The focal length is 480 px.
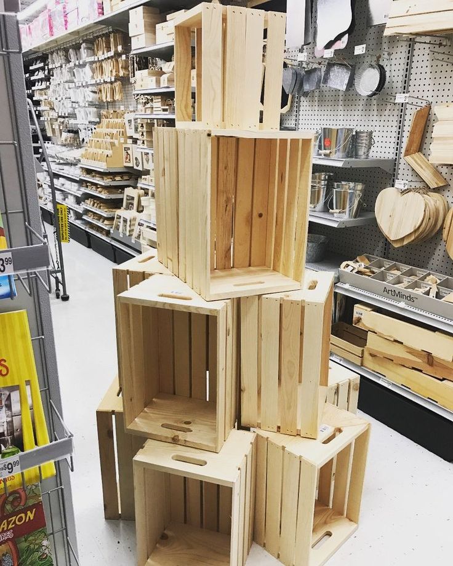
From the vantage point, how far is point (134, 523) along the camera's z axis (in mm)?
2141

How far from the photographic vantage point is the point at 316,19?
339 centimetres

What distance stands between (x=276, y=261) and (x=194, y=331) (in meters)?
0.46

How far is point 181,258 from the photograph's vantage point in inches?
75.2

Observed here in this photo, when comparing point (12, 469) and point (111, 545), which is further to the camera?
point (111, 545)

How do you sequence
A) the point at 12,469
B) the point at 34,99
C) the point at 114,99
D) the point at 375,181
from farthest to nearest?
1. the point at 34,99
2. the point at 114,99
3. the point at 375,181
4. the point at 12,469

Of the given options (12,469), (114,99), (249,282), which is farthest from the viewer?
(114,99)

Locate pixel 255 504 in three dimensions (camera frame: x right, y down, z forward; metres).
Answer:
(0.12, 0.92, 2.00)

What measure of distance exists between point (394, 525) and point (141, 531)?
3.67 ft

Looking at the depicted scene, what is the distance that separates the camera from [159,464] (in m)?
1.69

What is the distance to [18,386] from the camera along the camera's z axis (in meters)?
1.13

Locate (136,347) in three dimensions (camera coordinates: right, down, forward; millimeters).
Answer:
(-351, 254, 1882)

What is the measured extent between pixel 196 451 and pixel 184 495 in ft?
1.32

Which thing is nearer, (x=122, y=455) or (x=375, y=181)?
(x=122, y=455)

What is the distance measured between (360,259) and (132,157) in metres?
3.66

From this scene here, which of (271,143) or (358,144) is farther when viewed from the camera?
(358,144)

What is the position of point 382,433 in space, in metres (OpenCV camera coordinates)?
(0.91, 0.88, 2.79)

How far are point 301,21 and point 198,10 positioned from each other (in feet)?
6.60

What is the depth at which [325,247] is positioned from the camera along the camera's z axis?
12.1ft

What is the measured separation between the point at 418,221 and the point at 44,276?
229 cm

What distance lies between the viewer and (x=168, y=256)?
2.06m

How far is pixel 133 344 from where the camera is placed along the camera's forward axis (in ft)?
6.10

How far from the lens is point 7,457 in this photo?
1078 mm
